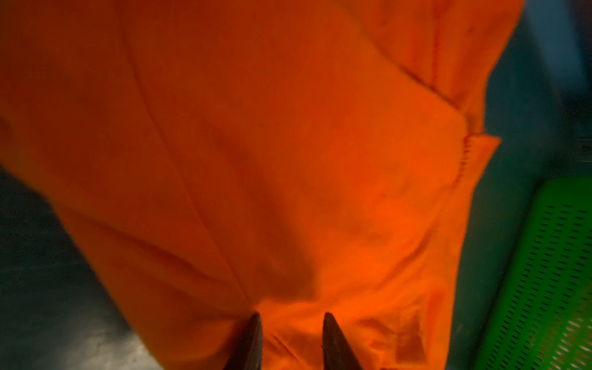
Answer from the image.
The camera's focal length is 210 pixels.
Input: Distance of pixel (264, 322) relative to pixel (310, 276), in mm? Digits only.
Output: 31
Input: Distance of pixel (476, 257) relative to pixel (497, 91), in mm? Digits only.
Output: 162
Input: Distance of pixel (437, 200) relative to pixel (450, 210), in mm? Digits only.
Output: 25
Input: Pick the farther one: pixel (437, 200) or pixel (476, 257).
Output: pixel (476, 257)
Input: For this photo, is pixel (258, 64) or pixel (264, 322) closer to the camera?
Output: pixel (258, 64)
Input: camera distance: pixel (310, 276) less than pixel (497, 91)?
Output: Yes
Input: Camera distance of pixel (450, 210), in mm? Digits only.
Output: 146
